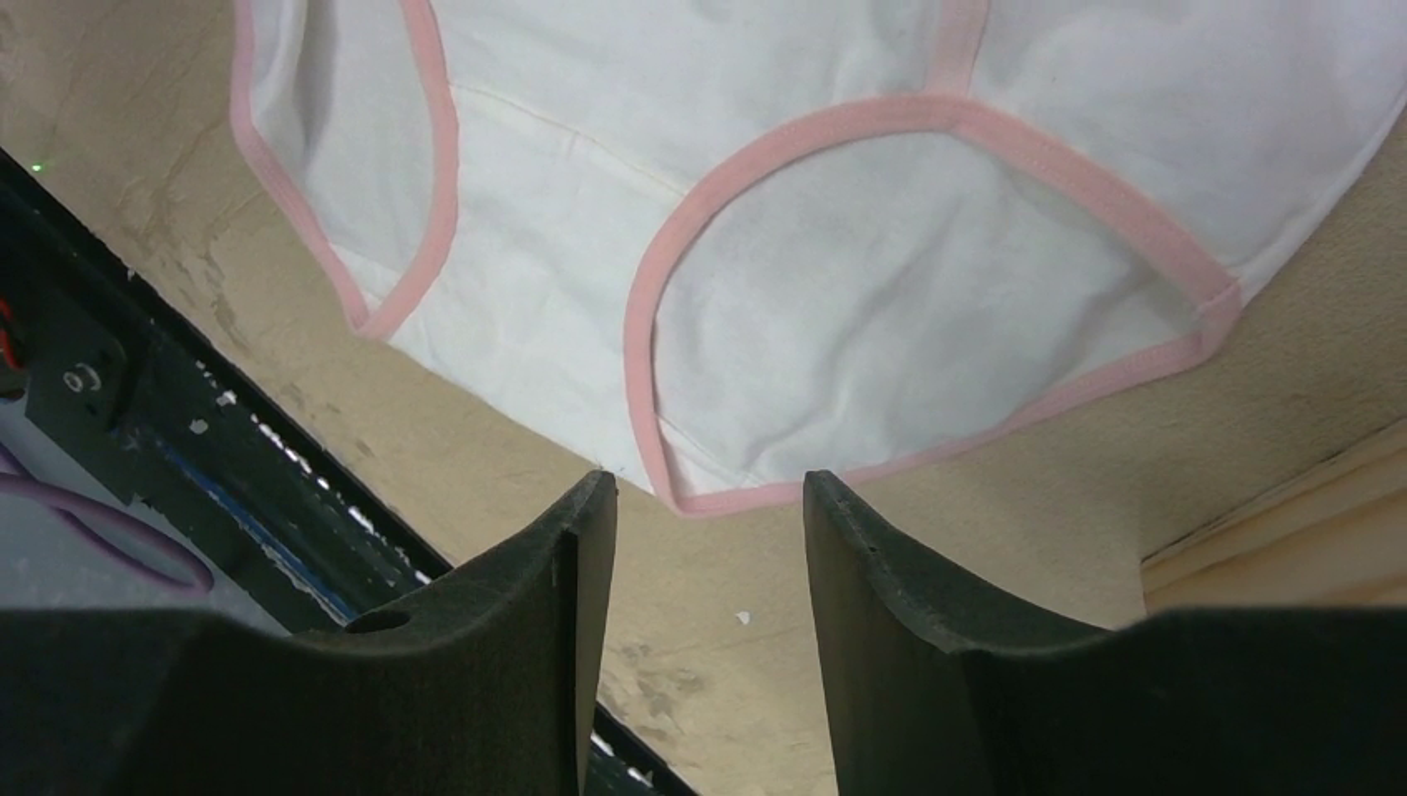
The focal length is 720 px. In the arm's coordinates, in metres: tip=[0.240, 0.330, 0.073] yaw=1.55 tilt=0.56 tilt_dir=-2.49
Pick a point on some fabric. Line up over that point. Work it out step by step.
Fabric: at (783, 239)
Where the gripper would land: (792, 372)
Gap right in the picture ≈ -0.004 m
Gap up in the picture ≈ 0.037 m
Picture right, in the arm's axes = (cos(yaw), sin(yaw)) = (cos(1.55), sin(1.55)) = (0.021, 1.000)
Picture up, in the arm's axes = (-sin(yaw), cos(yaw)) = (-1.000, 0.021)
Move = gap right * picture right + gap up * picture up = -0.004 * (0.021, 1.000) + 0.037 * (-1.000, 0.021) = (-0.037, -0.003) m
New position = tip + move = (0.240, 0.330) + (-0.037, -0.003) = (0.203, 0.327) m
Distance to move = sqrt((-0.037)^2 + (-0.003)^2) = 0.037 m
Lined up before the move (within 0.02 m)? 0.037 >= 0.02, so no
